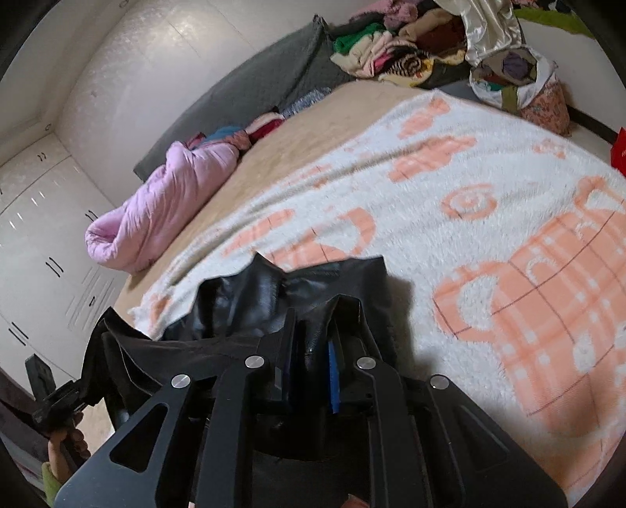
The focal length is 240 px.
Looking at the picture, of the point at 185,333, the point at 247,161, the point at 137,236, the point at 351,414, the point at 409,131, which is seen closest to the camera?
the point at 351,414

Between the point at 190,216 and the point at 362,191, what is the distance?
2.949 ft

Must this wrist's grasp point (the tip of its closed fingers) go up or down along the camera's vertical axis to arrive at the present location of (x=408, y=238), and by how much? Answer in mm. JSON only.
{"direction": "up", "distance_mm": 55}

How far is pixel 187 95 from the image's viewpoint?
5.204 feet

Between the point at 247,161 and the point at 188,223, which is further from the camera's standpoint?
the point at 247,161

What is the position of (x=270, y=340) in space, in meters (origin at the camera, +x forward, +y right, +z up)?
(0.094, -0.017, -0.034)

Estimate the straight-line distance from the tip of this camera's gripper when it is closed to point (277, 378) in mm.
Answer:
59

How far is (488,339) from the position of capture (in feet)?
0.413

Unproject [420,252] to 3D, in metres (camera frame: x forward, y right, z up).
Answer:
(0.214, 0.105, 0.004)

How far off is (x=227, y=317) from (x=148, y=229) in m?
0.877

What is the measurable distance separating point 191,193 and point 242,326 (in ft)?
2.959

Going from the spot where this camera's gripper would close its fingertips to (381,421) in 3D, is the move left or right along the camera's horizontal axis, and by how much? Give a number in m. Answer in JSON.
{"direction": "right", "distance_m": 0.017}

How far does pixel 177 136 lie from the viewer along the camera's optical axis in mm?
1684

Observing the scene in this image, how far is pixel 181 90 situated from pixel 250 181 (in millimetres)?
1736

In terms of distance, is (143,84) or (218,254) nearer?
(218,254)

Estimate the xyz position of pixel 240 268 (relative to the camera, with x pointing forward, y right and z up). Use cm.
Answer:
(39.8, -12.1, -2.0)

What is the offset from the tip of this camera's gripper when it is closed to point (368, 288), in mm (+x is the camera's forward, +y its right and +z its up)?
(42, 41, 13)

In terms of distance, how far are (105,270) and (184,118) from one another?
1.744 m

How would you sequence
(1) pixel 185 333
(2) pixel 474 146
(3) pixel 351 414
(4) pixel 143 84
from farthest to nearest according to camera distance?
(4) pixel 143 84
(1) pixel 185 333
(2) pixel 474 146
(3) pixel 351 414

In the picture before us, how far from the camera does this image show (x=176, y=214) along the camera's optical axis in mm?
932

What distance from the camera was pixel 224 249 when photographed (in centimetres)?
49.5

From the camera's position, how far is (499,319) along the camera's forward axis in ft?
0.421

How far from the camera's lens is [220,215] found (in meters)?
0.720

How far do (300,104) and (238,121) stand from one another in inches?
20.69

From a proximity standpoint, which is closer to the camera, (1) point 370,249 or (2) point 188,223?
(1) point 370,249

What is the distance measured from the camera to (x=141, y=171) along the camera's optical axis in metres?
1.847

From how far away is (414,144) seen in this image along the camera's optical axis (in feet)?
1.105
